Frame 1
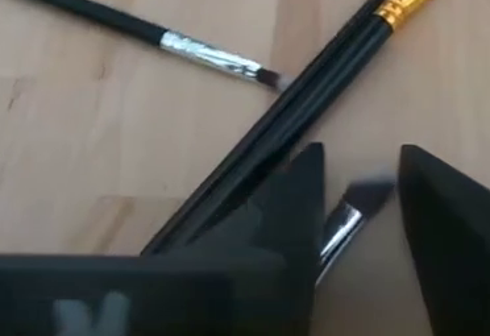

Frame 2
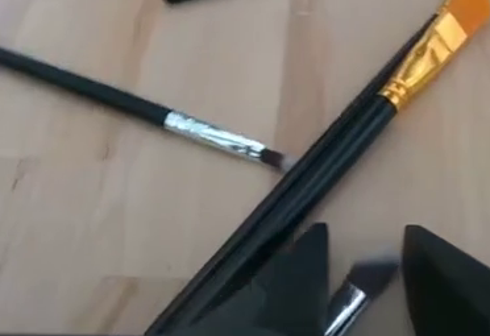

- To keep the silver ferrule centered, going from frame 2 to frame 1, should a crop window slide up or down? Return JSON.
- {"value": "up"}
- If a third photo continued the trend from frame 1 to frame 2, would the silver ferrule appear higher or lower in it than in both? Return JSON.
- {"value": "lower"}
